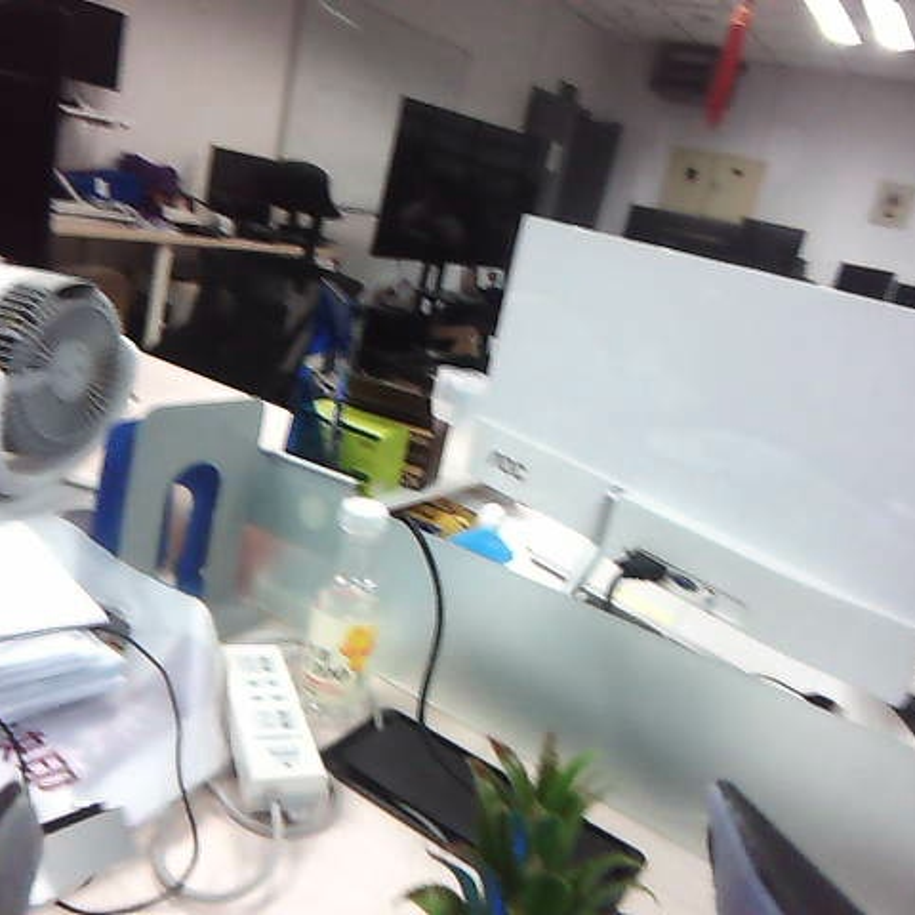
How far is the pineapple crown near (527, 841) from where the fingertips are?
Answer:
23.5 centimetres
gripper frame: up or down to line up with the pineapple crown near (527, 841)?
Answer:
down
